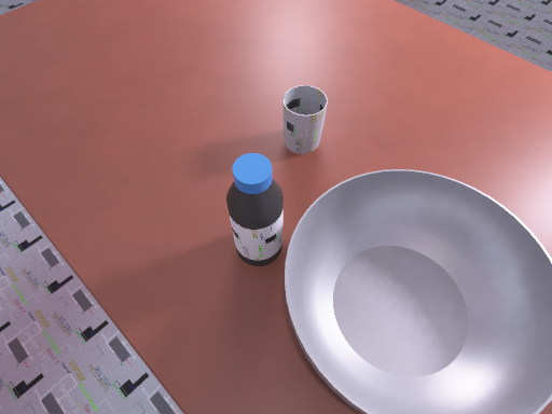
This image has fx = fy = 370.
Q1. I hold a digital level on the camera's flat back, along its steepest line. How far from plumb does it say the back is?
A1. 57 degrees.

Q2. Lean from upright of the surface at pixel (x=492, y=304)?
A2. 52 degrees.

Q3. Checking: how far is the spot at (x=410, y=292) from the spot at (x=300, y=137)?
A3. 205 mm.

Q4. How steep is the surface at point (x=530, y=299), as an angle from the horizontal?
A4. 64 degrees.

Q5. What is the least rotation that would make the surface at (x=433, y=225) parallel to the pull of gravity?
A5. 49 degrees.

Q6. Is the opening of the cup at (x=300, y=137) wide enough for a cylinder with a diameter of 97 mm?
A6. No.

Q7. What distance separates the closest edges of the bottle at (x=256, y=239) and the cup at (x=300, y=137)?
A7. 106 mm.

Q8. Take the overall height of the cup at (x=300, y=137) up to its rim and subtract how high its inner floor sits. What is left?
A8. 62 mm.

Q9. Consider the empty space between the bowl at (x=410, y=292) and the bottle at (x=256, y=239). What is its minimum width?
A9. 16 mm.

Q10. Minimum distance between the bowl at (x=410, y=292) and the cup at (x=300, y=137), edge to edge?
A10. 94 mm.

